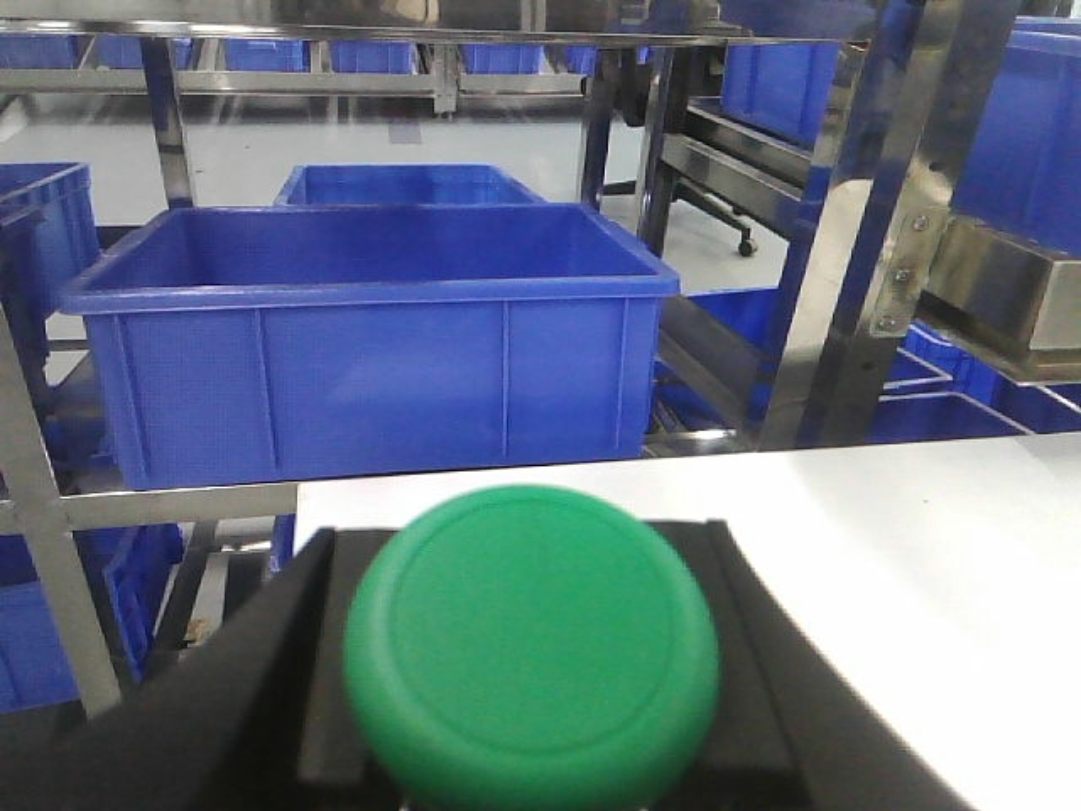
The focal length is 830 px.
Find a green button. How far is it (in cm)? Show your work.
Pixel: (532, 642)
Edge pixels: (343, 647), (718, 647)
Size in pixels = 718 - 343 = 375 px
Real size ≈ 3.7 cm
Depth = focal length × real size / size in pixels = 830 × 3.7 / 375 = 8.2 cm
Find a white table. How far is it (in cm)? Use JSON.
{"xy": [912, 541], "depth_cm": 60.7}
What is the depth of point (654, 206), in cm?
135.9
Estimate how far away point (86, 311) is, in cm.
60.4
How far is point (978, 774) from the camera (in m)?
0.451
